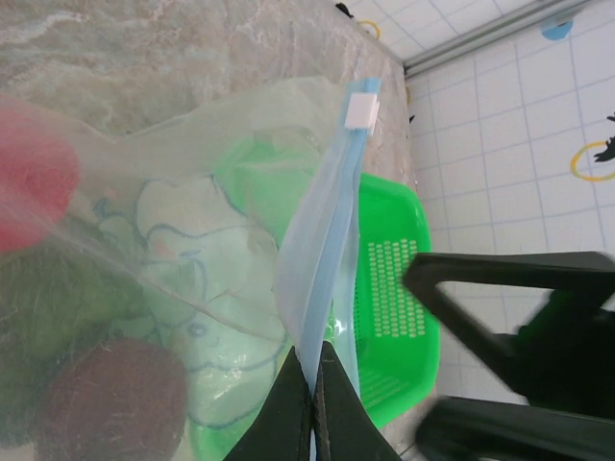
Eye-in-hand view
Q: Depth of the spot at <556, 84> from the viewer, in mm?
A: 672 mm
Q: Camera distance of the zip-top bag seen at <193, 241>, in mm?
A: 350 mm
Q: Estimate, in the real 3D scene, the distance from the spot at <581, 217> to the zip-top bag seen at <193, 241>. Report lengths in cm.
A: 64.6 cm
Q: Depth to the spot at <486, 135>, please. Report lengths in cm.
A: 74.7 cm
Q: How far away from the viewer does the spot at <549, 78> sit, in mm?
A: 680 mm
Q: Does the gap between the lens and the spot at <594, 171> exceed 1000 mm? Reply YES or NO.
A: NO
